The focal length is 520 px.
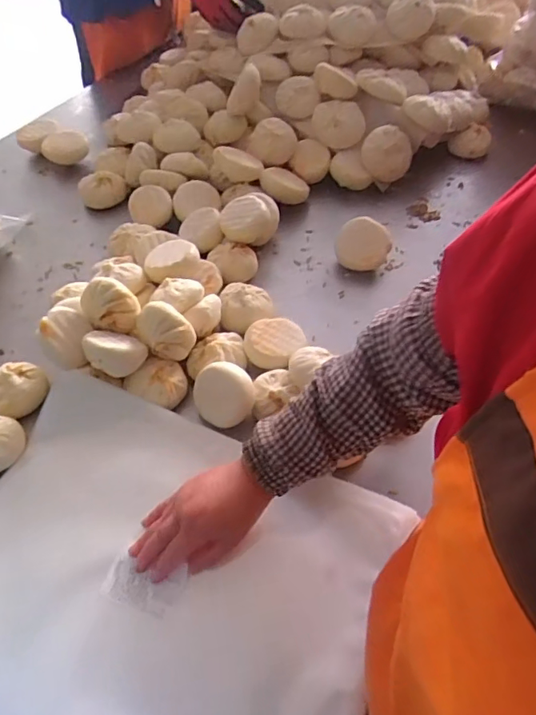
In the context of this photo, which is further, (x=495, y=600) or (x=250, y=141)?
(x=250, y=141)

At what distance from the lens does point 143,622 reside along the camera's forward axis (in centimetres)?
50.5

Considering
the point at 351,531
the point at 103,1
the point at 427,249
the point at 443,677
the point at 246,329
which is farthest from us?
the point at 103,1

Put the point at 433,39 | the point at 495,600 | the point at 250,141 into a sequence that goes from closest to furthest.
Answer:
the point at 495,600 < the point at 250,141 < the point at 433,39

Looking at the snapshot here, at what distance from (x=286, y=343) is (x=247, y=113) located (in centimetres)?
52.6

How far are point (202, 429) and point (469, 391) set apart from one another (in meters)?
0.39

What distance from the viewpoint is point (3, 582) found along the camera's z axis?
20.08 inches

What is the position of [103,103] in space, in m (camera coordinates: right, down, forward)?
(-0.381, -0.589, 1.196)

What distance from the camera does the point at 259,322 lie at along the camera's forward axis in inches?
27.04

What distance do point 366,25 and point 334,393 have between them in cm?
85.8

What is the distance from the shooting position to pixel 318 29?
0.97 meters

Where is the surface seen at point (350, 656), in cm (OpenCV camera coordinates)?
(7.7, 27.8, 48.0)

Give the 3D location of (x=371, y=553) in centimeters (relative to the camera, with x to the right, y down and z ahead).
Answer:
(10.7, 20.4, 53.5)

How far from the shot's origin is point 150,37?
1.30m

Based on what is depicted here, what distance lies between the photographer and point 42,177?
1.01 meters

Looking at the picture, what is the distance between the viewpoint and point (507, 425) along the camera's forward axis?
0.792ft

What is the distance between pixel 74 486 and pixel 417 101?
80.0 cm

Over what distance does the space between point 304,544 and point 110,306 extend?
0.36m

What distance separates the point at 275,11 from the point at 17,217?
0.63 meters

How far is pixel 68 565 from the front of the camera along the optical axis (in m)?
0.54

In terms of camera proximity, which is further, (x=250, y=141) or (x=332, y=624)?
(x=250, y=141)

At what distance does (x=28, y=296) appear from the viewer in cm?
81.0

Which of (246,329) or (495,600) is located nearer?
(495,600)
